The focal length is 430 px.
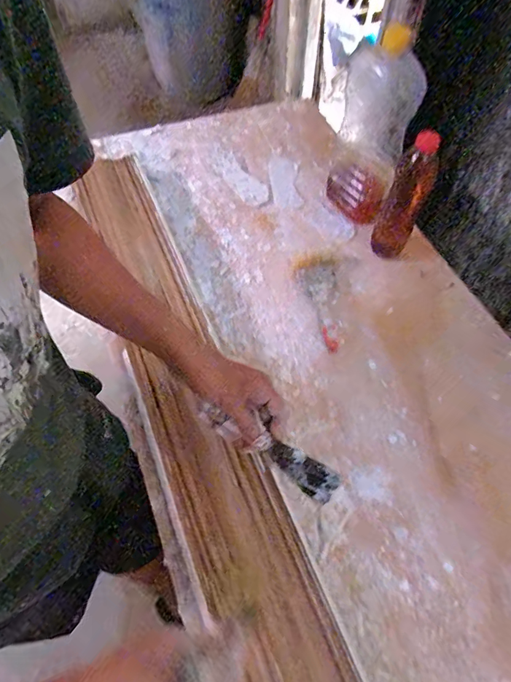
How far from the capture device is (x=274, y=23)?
6.332 ft

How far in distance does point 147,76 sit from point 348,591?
276.2cm

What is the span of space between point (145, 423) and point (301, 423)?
8.48 inches

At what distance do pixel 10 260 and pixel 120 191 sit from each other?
1.933 feet

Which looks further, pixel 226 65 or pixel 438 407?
pixel 226 65

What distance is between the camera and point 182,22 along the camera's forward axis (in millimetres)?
2127

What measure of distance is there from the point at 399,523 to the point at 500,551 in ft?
0.424

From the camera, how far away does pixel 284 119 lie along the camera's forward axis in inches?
39.85

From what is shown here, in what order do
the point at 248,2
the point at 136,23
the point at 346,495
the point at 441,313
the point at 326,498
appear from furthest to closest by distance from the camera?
the point at 136,23 → the point at 248,2 → the point at 441,313 → the point at 346,495 → the point at 326,498

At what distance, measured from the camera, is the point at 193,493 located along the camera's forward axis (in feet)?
1.717

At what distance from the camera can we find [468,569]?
0.524m

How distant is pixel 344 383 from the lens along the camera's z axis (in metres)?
0.650

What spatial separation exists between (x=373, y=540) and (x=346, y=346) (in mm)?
280

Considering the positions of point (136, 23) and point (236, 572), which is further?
point (136, 23)

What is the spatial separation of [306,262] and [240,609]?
519 millimetres

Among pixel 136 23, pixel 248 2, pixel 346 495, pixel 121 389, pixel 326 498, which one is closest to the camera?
pixel 326 498

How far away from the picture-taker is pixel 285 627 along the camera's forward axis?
0.454 meters

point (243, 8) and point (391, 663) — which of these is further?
point (243, 8)

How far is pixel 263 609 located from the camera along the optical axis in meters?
0.462

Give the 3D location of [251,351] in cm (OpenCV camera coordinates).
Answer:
(-0.6, 1.6, 67.6)

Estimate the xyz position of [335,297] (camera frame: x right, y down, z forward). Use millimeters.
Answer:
(135, -73, 731)

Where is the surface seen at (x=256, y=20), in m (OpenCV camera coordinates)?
(0.004, -1.485, 2.000)

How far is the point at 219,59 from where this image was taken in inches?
84.25
